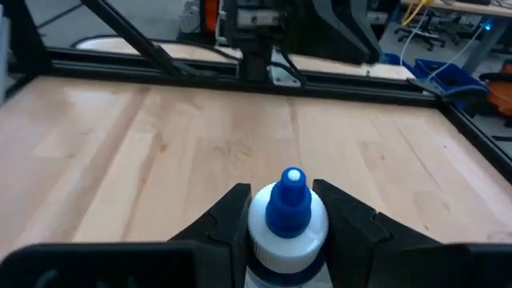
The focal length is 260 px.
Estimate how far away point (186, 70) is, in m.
0.439
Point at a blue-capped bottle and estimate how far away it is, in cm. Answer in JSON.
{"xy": [286, 221], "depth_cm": 7.4}
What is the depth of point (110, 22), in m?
0.379
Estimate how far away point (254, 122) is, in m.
0.399
